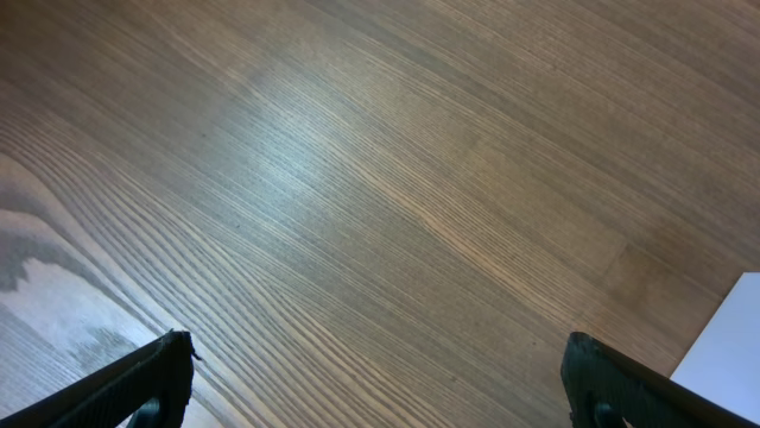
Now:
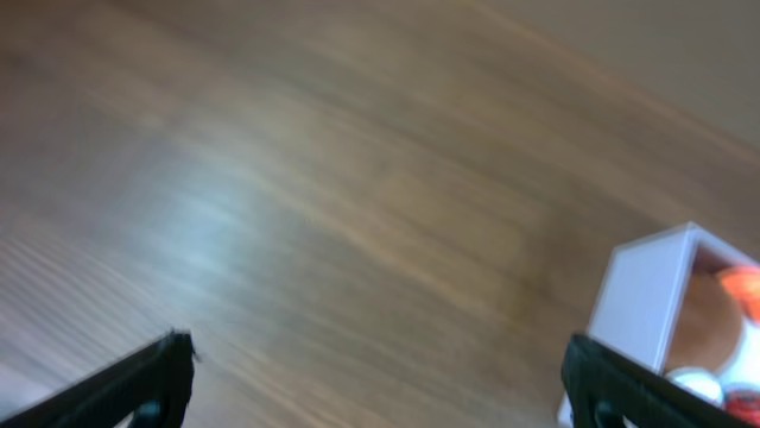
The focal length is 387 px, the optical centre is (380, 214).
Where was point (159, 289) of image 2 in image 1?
[236, 250]
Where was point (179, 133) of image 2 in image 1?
[261, 90]
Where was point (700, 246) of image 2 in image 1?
out of view
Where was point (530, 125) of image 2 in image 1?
[662, 101]
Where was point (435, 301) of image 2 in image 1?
[507, 299]
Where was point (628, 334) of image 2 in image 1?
[738, 383]
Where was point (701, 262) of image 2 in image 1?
out of view
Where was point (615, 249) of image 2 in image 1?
[744, 268]
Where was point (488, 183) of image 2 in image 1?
[593, 172]
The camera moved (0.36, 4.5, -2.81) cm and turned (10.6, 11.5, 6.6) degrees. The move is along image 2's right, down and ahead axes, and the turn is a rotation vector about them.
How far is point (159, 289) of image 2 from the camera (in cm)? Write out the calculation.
Match in image 1: (236, 250)
Lens distortion: small
Corrected for the turn = (236, 250) rotated by (-10.6, -11.5, -6.6) degrees = (141, 356)
Disparity in y = 356 − 289 = 67 px
Pixels from centre = 356 − 214 = 142 px
Depth = (focal length × move down − pixels from centre × move ahead) / disparity = (387 × 4.5 − 142 × (-2.81)) / 67 = (1741.5 − (-399.02)) / 67 = 2140.52 / 67 = 31.9 cm
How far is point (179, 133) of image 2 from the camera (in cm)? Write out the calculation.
Match in image 1: (261, 90)
Lens distortion: small
Corrected for the turn = (261, 90) rotated by (-10.6, -11.5, -6.6) degrees = (165, 178)
Disparity in y = 178 − 133 = 45 px
Pixels from centre = 178 − 214 = -36 px
Depth = (focal length × move down − pixels from centre × move ahead) / disparity = (387 × 4.5 − (-36) × (-2.81)) / 45 = (1741.5 − 101.16) / 45 = 1640.34 / 45 = 36.5 cm
